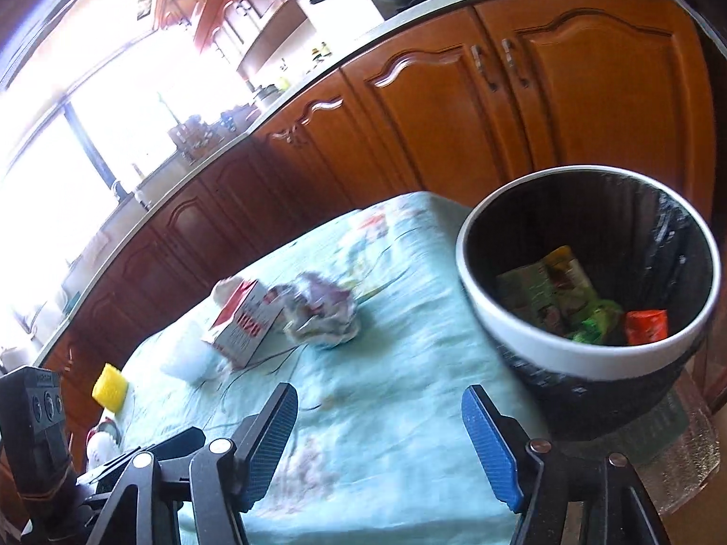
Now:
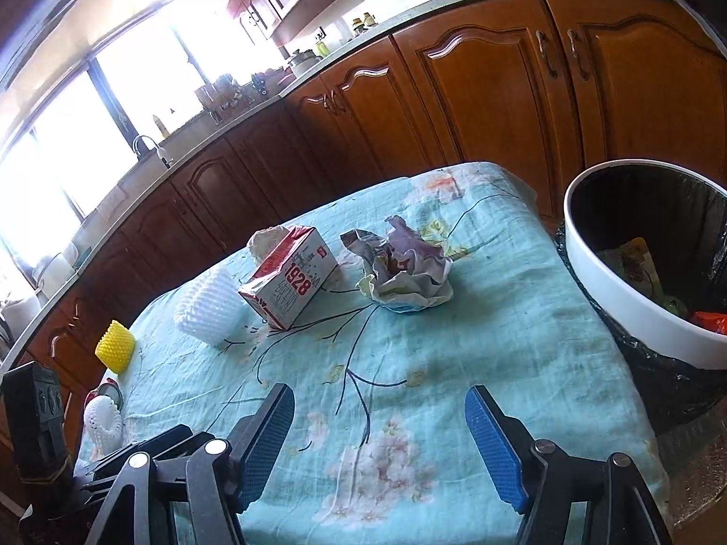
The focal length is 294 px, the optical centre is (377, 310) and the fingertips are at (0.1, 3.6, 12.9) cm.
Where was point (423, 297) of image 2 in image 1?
[334, 335]
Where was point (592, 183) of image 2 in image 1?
[501, 203]
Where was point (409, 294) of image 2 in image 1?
[321, 334]
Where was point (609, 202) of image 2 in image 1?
[526, 217]
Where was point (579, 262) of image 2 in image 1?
[468, 290]
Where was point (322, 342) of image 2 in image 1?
[268, 377]
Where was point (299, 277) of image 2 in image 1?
[250, 322]
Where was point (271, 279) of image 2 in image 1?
[226, 327]
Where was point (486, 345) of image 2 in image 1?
[379, 374]
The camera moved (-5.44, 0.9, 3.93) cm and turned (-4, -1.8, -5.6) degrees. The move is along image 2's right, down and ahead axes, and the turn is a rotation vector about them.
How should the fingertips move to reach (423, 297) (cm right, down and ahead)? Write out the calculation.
Match in image 1: (334, 335)
Lens distortion: small
Corrected for the turn = (334, 335) rotated by (4, 1.8, 5.6) degrees = (342, 311)
Parallax in x = 342 − 423 = -81 px
Pixels from centre = 342 − 377 = -35 px
Depth = (focal length × move right − pixels from centre × move ahead) ÷ parallax = (294 × (-5.44) − (-35) × 3.93) ÷ (-81) = (-1599.36 − (-137.55)) ÷ (-81) = -1461.81 ÷ (-81) = 18.0 cm
Right of the camera = (x − centre x) × depth ÷ focal length = (423 − 377) × 18.0 ÷ 294 = 2.8 cm
Down from the camera = (y − centre y) × depth ÷ focal length = (297 − 310) × 18.0 ÷ 294 = -0.8 cm
From the fingertips = (right, down, depth) − fingertips = (2.8, -0.8, 18.0) − (0.1, 3.6, 12.9) = (2.7, -4.4, 5.1) cm
Between the fingers? no
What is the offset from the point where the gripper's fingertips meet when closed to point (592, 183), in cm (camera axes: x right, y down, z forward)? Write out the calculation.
Match in image 1: (501, 203)
Lens distortion: too large to triangulate
Estimated depth ≈ 17.6 cm
Right of the camera ≈ 17.8 cm
Down from the camera ≈ -10.6 cm
From the fingertips = (right, down, depth) − fingertips = (17.8, -10.6, 17.6) − (0.1, 3.6, 12.9) = (17.7, -14.2, 4.7) cm
Between the fingers? no
